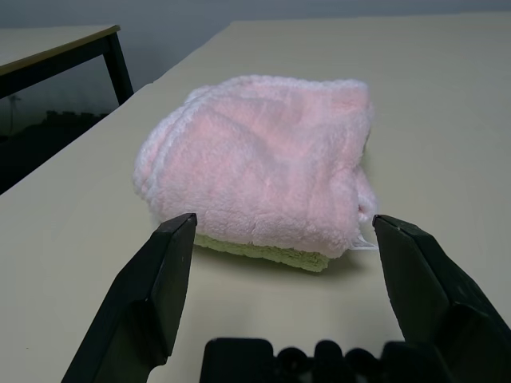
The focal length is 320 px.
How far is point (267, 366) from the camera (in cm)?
6.0
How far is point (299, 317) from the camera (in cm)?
18.1
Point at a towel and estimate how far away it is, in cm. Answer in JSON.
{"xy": [263, 159], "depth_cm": 17.4}
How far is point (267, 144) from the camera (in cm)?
19.5
